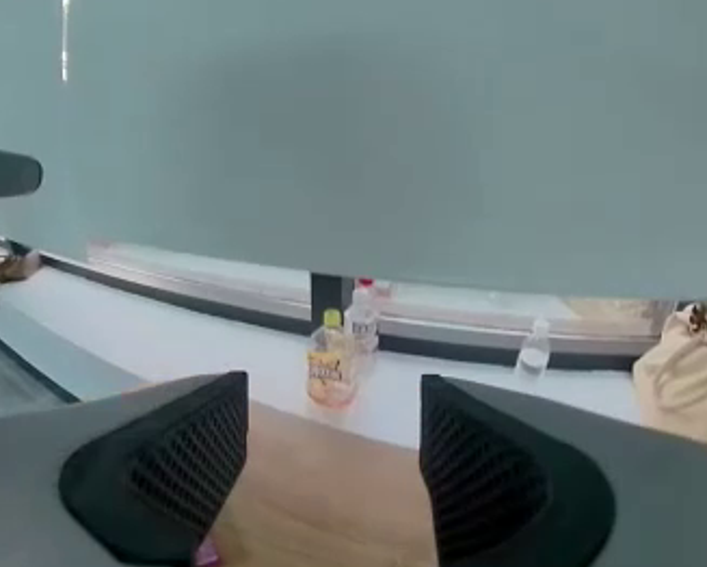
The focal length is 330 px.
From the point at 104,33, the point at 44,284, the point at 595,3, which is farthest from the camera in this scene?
the point at 44,284

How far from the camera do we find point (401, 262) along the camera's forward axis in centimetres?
64.8

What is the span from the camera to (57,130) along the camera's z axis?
28.45 inches

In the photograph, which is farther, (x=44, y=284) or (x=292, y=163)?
(x=44, y=284)

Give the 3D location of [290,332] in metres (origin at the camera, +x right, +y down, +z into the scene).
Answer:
(-0.171, 0.137, 0.904)

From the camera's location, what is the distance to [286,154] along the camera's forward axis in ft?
1.966

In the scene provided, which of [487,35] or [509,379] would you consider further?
[509,379]

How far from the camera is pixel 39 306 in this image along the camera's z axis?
888 millimetres

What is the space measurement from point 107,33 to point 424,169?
0.880m

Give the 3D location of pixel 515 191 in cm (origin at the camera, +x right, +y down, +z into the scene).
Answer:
(29.4, -15.5, 54.1)

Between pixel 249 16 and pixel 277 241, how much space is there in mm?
476

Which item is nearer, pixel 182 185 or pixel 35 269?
pixel 182 185

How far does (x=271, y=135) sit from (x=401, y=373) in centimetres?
60.3

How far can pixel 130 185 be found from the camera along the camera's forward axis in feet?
2.384

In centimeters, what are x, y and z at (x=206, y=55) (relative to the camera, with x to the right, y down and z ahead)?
(-31.0, -46.8, 53.3)

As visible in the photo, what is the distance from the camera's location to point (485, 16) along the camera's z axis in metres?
0.413

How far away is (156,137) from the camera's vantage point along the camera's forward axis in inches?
25.44

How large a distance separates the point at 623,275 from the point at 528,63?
1.462 ft

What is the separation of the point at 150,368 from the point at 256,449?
16.55 inches

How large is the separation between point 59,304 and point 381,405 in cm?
111.8

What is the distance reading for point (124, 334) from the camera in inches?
32.73

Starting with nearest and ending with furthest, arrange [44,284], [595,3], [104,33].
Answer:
[595,3], [104,33], [44,284]

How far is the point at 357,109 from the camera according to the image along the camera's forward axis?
53.2 centimetres
